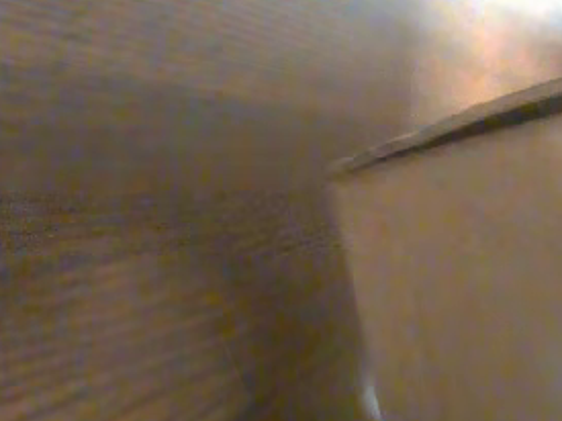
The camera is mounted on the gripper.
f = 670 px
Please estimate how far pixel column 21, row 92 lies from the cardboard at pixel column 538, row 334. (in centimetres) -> Roughly 10.3 cm
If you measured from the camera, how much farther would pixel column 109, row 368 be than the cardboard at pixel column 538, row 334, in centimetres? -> Roughly 3.7 cm
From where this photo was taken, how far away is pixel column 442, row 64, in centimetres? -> Roughly 32.3 cm
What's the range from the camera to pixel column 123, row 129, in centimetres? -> Roughly 15.0 cm
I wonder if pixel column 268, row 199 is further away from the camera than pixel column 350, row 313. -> No
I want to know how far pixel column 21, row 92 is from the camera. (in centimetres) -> Roughly 12.8 cm
